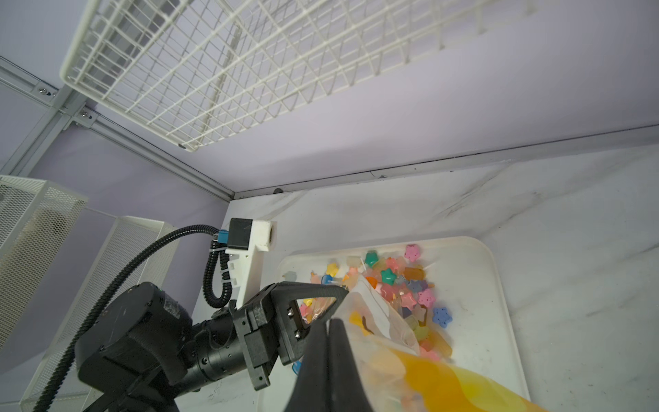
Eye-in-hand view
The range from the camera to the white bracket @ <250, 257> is 24 cm.
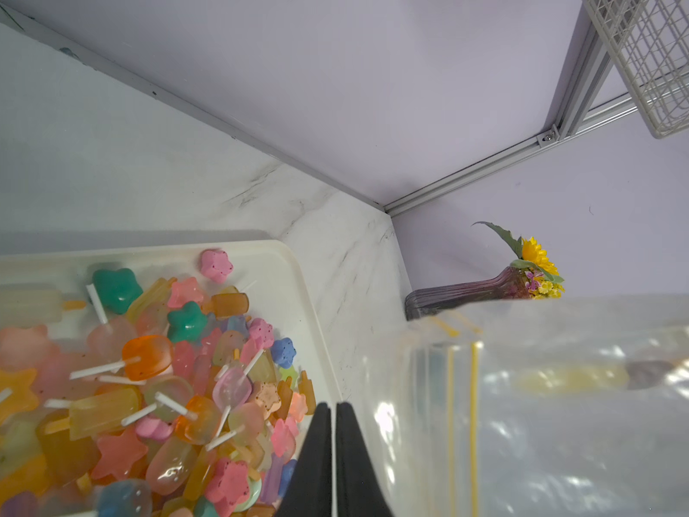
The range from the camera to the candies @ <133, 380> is 14 cm.
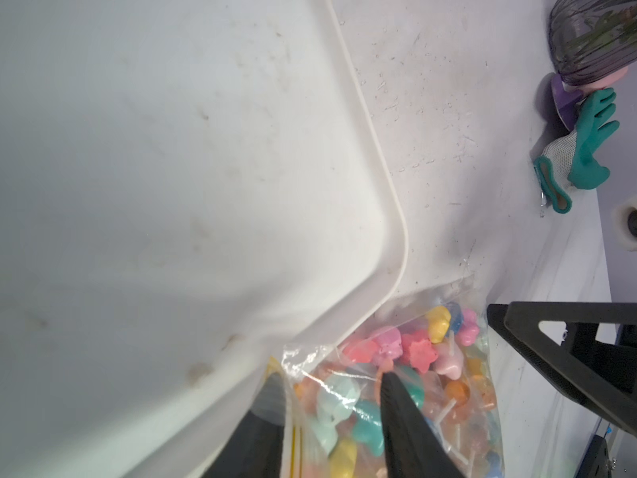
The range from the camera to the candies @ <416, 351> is 15 cm.
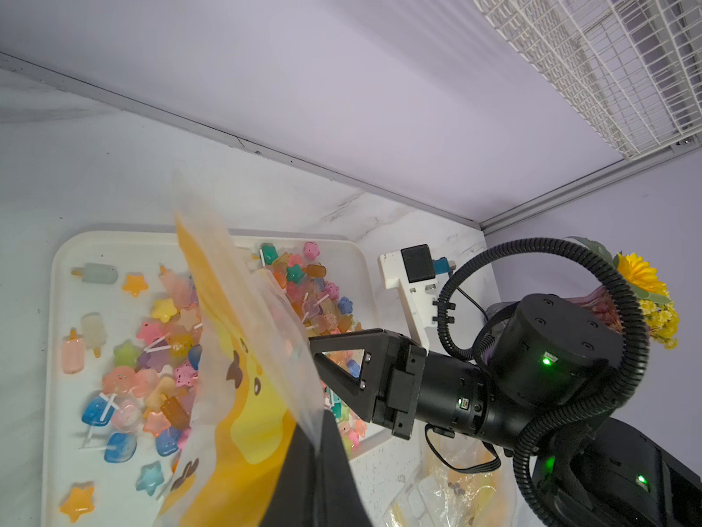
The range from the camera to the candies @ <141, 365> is 25 cm.
